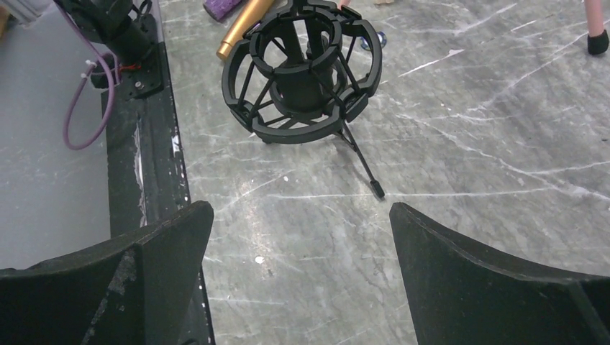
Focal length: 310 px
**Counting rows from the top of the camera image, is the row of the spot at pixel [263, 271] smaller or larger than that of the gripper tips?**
larger

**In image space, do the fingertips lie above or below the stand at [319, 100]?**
below

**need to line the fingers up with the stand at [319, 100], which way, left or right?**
right

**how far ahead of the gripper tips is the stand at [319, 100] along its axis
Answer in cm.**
6.7

